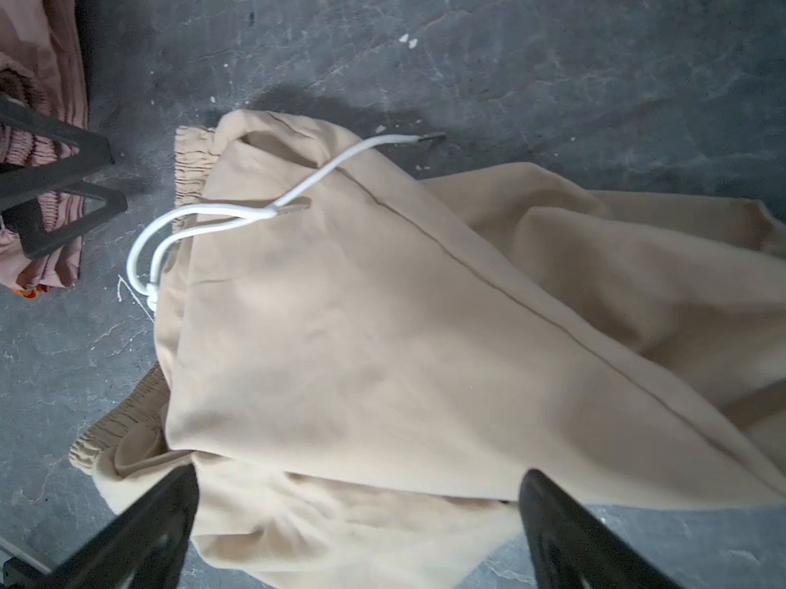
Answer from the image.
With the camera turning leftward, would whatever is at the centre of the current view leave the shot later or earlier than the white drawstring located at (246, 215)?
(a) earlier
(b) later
(a) earlier
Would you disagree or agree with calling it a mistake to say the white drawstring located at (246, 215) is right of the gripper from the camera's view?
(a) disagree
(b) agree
(b) agree
